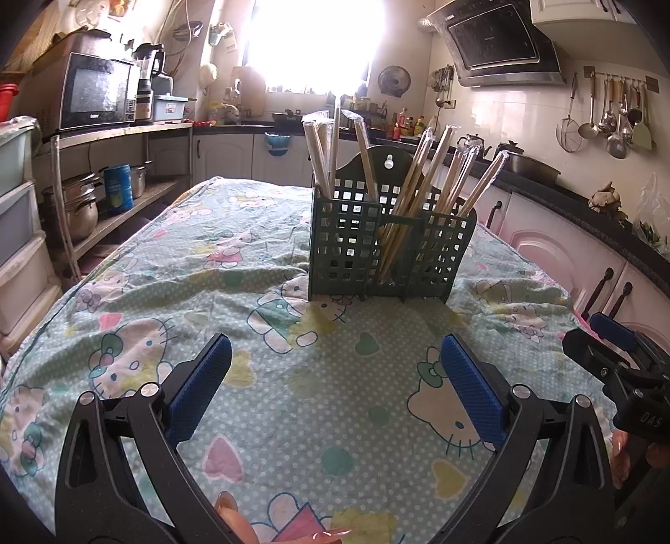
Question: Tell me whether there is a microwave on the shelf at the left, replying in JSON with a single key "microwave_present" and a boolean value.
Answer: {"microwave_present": true}

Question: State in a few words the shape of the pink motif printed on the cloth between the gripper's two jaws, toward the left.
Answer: A heart

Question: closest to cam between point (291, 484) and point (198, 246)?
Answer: point (291, 484)

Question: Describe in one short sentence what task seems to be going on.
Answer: A hand-held gripper seems to be handling wrapped chopsticks or similar utensils in a basket on the table.

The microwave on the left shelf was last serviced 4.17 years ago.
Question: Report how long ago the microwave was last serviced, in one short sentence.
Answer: The microwave was last serviced 4.17 years ago.

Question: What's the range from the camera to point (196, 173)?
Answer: 1.476 meters

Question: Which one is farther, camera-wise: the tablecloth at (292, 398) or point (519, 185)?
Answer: point (519, 185)

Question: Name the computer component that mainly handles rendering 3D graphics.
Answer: The graphics processing unit (GPU)

